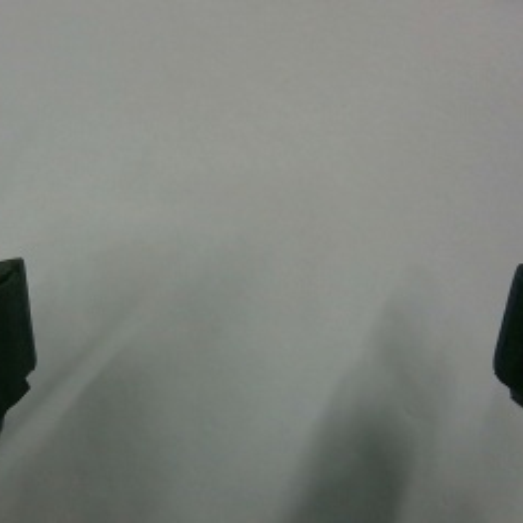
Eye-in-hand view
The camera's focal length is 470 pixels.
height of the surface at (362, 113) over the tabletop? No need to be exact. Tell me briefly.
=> Its height is 0 centimeters.
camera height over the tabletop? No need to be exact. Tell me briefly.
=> It's 11 centimeters up.
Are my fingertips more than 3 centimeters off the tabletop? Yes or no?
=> no
